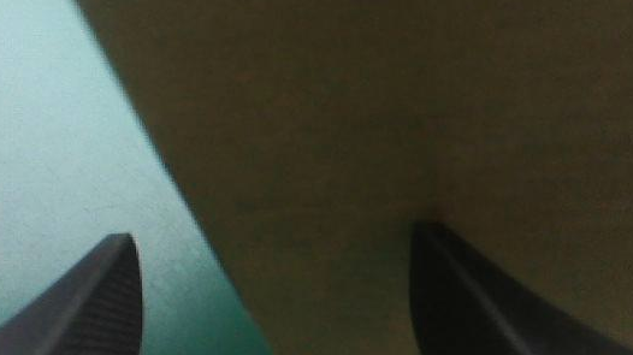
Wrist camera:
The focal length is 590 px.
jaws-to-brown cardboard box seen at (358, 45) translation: right: 13 millimetres, up: 48 millimetres, back: 7 millimetres
